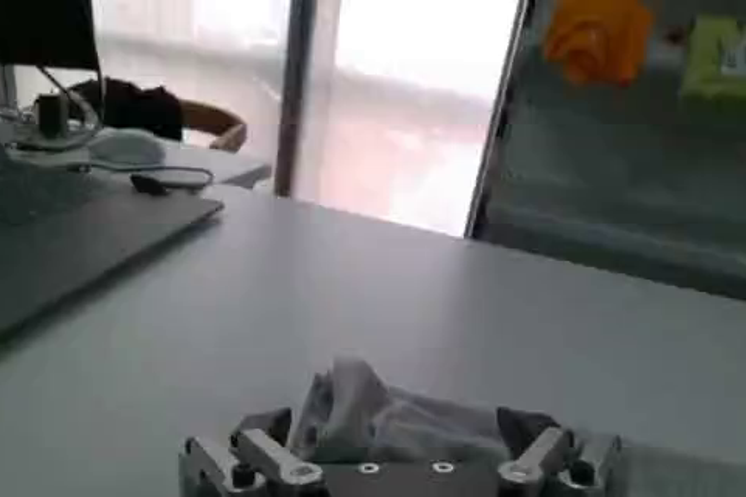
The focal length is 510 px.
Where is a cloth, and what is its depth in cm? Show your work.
Location: (600, 28)
Edge pixels: (545, 42), (645, 42)
Size in pixels = 645 - 545 = 100 px
Physical size ≈ 18.3 cm
Depth = focal length * physical size / size in pixels = 510 * 18.3 / 100 = 93.3 cm
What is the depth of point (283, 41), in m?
1.72
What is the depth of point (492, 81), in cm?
154.1
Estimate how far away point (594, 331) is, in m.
0.43
